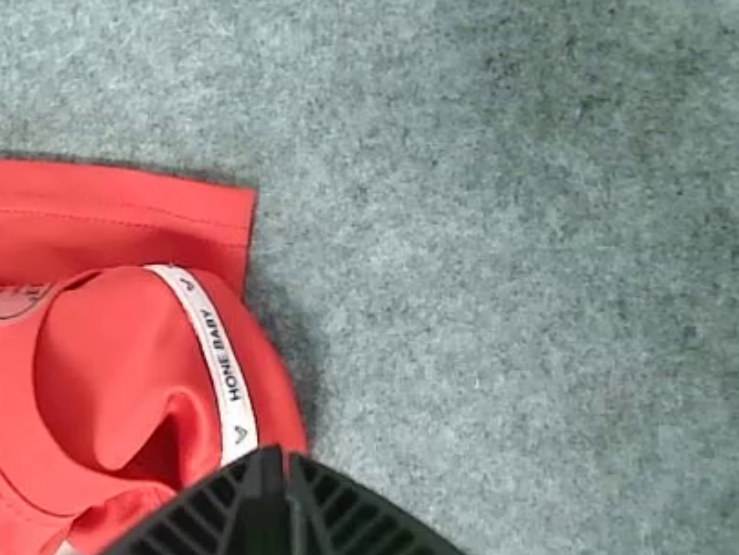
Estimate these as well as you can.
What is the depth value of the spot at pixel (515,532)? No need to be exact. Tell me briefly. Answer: Looks like 0.25 meters.
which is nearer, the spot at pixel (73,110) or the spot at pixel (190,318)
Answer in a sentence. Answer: The spot at pixel (190,318) is in front.
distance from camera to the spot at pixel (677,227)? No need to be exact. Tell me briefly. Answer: Approximately 0.25 meters.
